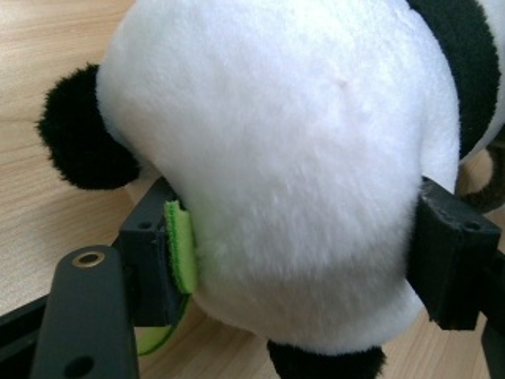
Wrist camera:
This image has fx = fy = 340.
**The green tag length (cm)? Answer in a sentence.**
From one end to the other, the green tag is roughly 2 cm.

